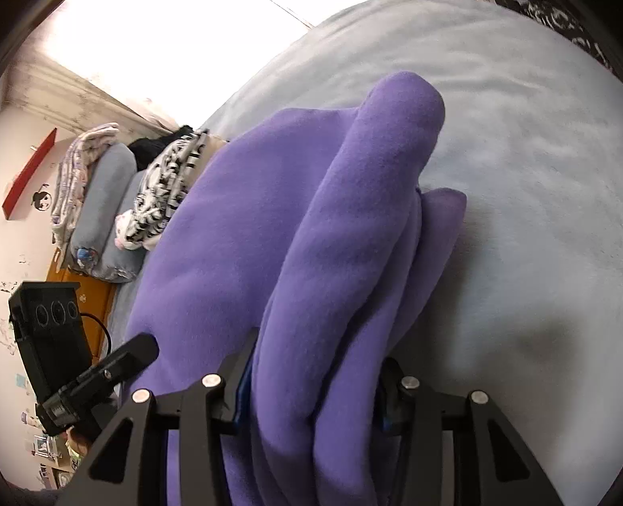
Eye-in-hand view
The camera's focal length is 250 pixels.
By how much does the camera's distance to the surface at [315, 74] exceed its distance to the surface at [474, 363]? Reply in plain English.
From the viewpoint, the surface at [315, 74] is farther than the surface at [474, 363] by approximately 346mm.
The surface at [186, 137] or the surface at [383, 196], which one's closer? Reply in plain English.
Between the surface at [383, 196] and the surface at [186, 137], the one closer to the camera is the surface at [383, 196].
What distance is the surface at [442, 295] from the camera at? Reply in plain English.
In camera coordinates, the surface at [442, 295] has a depth of 150mm.
Check whether the distance from the camera to the surface at [510, 359] exceeds 200mm. (yes/no)
No
